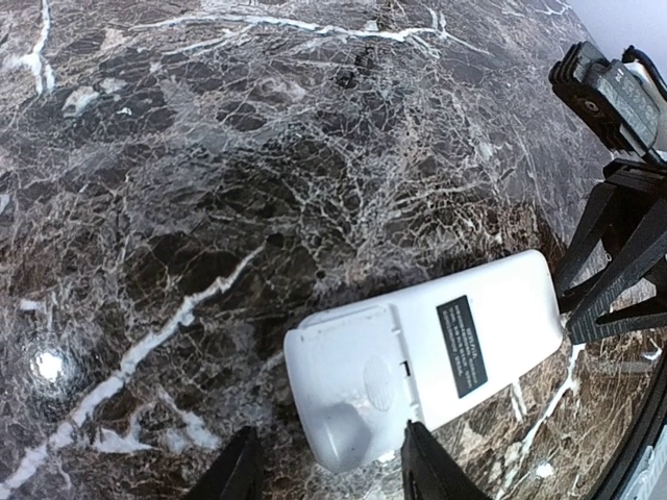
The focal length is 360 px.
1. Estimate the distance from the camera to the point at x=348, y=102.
0.156m
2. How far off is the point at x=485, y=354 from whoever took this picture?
0.128m
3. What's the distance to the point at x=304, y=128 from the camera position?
0.144m
